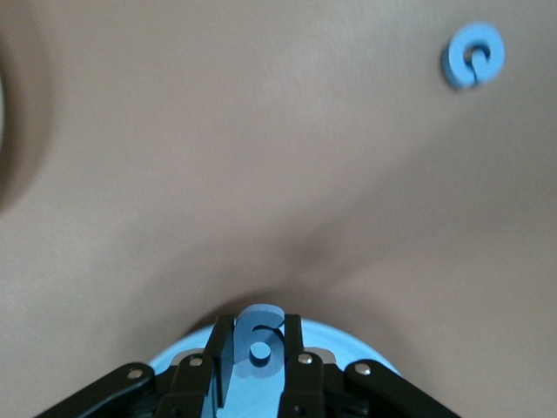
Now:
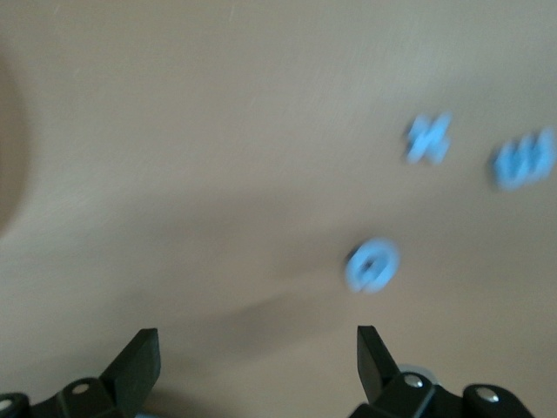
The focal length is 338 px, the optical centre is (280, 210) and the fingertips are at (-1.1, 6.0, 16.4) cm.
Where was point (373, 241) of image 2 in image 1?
[463, 32]
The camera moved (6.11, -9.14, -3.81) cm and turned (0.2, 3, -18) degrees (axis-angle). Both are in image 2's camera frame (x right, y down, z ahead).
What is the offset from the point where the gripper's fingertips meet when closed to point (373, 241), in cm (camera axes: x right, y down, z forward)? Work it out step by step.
Same point in image 1: (463, 32)
Lens distortion: small
Without the rotation = (463, 32) rotated by (-0.2, -3, 18) degrees = (485, 99)
Shift in y = 99 - 241 = -142 px
Pixels from centre = 99 - 210 = -111 px
Depth = (focal length * move down - pixels from centre * move ahead) / shift = (338 * (-9.14) - (-111) * (-3.81)) / (-142) = (-3089.32 - 422.91) / (-142) = -3512.23 / (-142) = 24.7 cm
Right of the camera = (x - centre x) * depth / focal length = (373 - 280) * 24.7 / 338 = 6.8 cm
Down from the camera = (y - centre y) * depth / focal length = (241 - 210) * 24.7 / 338 = 2.3 cm
From the fingertips = (right, down, depth) - fingertips = (6.8, 2.3, 24.7) - (-1.1, 6.0, 16.4) = (7.9, -3.7, 8.3) cm
Between the fingers? no
